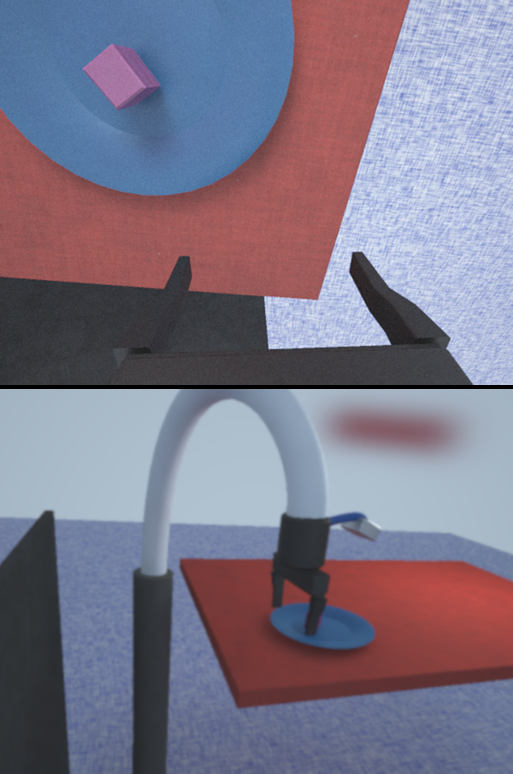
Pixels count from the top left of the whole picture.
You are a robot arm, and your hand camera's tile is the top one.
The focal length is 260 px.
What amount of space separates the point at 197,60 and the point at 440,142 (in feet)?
3.735

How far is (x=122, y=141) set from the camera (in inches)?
7.53

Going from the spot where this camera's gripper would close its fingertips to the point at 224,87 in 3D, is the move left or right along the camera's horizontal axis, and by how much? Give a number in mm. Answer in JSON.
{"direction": "left", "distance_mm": 31}

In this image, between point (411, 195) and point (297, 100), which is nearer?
point (297, 100)

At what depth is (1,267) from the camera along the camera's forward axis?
0.240 meters

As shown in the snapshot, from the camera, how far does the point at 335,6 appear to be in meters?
0.169

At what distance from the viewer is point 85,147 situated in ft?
0.616

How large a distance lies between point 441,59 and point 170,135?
3.538ft

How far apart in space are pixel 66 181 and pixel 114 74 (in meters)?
0.110

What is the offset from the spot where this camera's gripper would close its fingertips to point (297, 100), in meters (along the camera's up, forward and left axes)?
(0.110, 0.030, -0.021)

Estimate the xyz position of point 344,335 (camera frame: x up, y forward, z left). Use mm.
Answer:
(-784, 1451, -481)

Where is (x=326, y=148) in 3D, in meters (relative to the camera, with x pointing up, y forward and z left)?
(0.035, 0.206, -0.055)

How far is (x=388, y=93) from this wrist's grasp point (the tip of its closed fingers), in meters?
0.992

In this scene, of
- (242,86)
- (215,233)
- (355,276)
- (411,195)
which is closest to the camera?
(355,276)

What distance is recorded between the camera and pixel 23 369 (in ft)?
1.476

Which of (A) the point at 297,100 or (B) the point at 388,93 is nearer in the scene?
(A) the point at 297,100

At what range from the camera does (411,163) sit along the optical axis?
105.5 cm

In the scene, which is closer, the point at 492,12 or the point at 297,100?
the point at 297,100

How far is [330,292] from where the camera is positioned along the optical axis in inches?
51.89

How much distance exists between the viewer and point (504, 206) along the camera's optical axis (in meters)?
1.155

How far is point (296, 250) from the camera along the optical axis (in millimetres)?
245

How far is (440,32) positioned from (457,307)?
4.351 ft

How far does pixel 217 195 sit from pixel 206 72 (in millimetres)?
93

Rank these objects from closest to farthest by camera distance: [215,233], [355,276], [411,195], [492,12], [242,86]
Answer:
[355,276] < [242,86] < [215,233] < [492,12] < [411,195]

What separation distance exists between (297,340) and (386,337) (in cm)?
49.2

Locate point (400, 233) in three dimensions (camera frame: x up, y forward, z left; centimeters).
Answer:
(-18.6, 119.1, -64.7)
